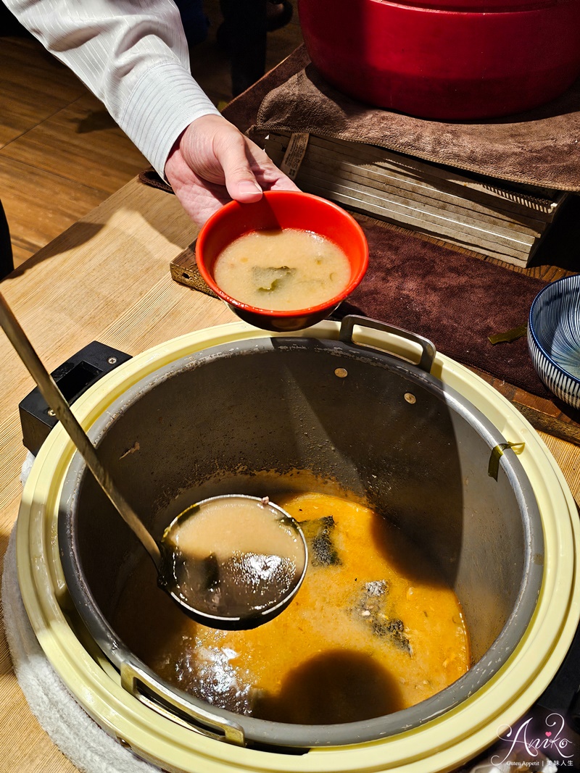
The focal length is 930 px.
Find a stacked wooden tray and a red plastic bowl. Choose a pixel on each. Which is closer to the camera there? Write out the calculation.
Stacked wooden tray: pixel (420, 195), depth ≈ 91.0 cm
Red plastic bowl: pixel (276, 219), depth ≈ 69.5 cm
Compare the depths: 69.5 < 91.0
Answer: red plastic bowl
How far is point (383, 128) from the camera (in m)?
0.873
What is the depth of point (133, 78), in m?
0.822
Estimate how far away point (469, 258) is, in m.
0.906
